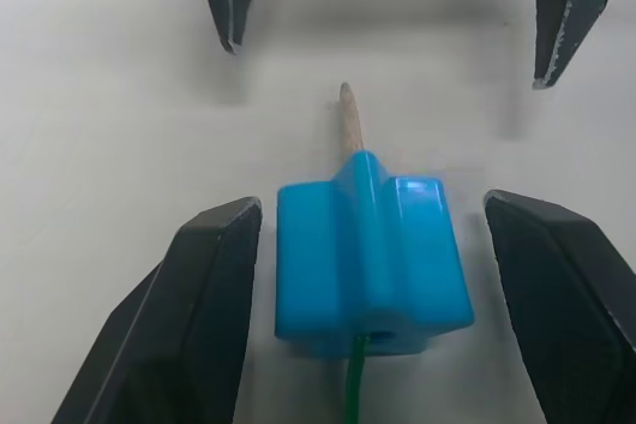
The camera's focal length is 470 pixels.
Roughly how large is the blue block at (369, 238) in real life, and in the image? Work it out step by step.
Physical size ≈ 3.8 cm
Endpoints: (365, 151), (376, 353)
Size in the image = √((376 - 365)² + (353 - 151)²) = 202 px
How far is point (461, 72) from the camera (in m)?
0.127
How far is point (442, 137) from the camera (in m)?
0.116
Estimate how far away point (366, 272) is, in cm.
7.6
